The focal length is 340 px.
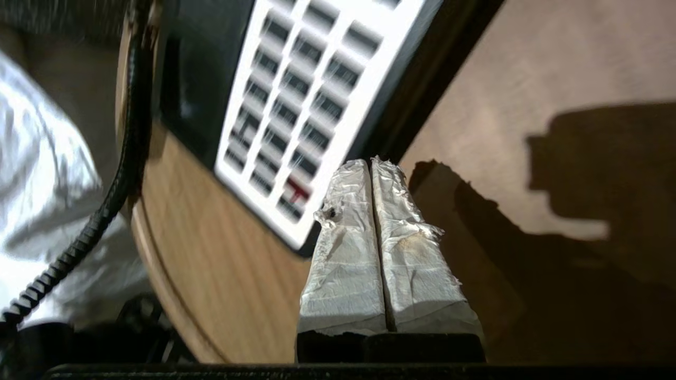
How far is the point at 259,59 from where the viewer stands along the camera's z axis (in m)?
0.161

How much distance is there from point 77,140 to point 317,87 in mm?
421

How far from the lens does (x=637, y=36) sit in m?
0.121

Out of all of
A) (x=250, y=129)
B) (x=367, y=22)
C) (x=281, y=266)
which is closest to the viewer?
(x=367, y=22)

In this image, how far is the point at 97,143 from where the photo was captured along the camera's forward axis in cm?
44.4

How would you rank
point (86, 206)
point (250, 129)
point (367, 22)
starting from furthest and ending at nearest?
point (86, 206) > point (250, 129) > point (367, 22)

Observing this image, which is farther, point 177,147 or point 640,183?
point 177,147

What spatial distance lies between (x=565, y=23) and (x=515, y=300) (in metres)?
0.119

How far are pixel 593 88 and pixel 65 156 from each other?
1.740 ft

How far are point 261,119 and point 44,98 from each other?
37.0 centimetres

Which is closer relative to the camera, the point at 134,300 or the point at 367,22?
the point at 367,22

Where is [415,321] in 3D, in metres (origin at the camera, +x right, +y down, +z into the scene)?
(0.016, 0.026, 0.070)

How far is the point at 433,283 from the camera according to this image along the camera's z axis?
7.7 centimetres

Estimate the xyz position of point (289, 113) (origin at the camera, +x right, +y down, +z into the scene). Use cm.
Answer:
(-2.3, -3.6, 15.9)

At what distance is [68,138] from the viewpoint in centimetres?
41.8

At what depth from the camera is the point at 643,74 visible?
0.122 metres

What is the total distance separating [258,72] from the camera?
163mm

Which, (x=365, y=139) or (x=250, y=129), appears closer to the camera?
(x=365, y=139)

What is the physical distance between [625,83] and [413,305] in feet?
0.400

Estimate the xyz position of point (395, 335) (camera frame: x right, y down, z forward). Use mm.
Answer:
(11, 27, 64)

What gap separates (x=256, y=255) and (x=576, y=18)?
219 millimetres

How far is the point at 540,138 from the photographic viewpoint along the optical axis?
0.143 meters

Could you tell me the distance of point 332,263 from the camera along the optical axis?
0.265 ft
